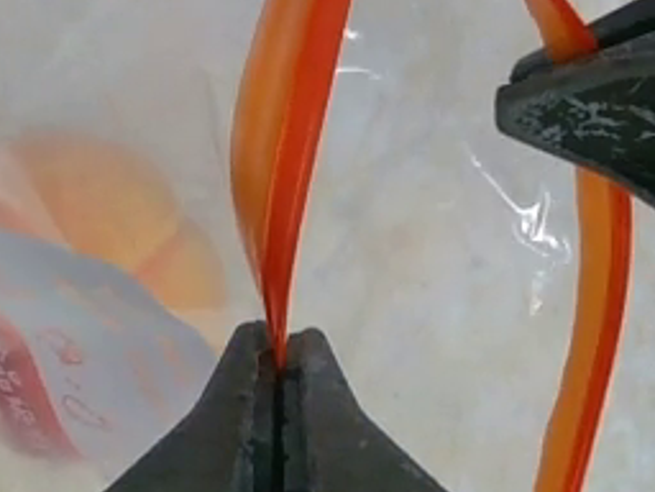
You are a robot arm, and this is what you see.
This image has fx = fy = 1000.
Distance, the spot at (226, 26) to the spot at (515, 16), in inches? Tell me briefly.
From the spot at (226, 26) to the spot at (515, 16) it is 5.9 in.
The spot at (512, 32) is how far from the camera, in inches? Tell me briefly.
In this image, the depth of the spot at (512, 32) is roughly 19.1 in.
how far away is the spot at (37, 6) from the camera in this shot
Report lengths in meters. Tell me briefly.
The spot at (37, 6) appears at a camera distance of 0.399 m.
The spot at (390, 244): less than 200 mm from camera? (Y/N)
N.
